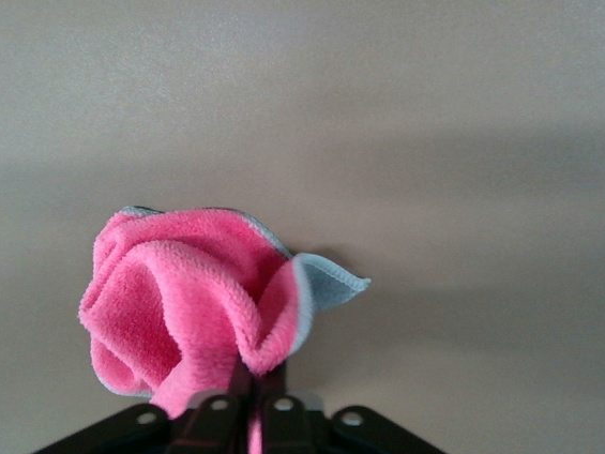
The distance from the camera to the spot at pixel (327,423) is 11.6 cm.
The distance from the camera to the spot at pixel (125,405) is 25.7 cm.
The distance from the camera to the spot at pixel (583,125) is 18.5 cm.
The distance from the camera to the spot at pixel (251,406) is 13.2 cm.
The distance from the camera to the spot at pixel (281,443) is 9.5 cm.
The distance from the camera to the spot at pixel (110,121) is 20.7 cm.
